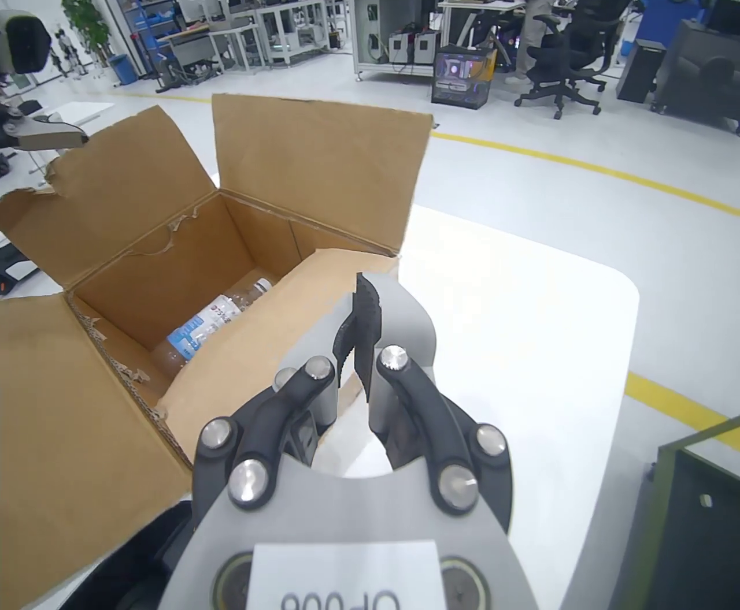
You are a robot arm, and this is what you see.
the box seen at (313,162) depth estimate:
28.7 cm.
pixel (292,572) observed depth:
4.6 cm.
shallower of pixel (144,285) and pixel (633,60):
Pixel (144,285).
depth order pixel (191,182) vs pixel (329,28) - farther:
Pixel (329,28).
pixel (293,73) distance to camera:
365.1 cm.
pixel (472,152) distance from lens:
184.5 cm.
dist the box seen at (313,162) to pixel (472,152):
196.3 cm.
pixel (292,572) ↔ pixel (633,60) distance:
371.8 cm.
